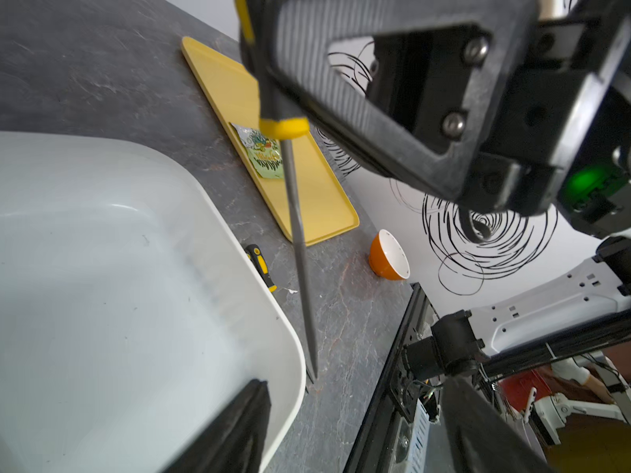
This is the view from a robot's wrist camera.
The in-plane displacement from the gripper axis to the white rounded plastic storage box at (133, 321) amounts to 0.174 m to the left and 0.059 m down.
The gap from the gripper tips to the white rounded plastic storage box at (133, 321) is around 0.208 m.
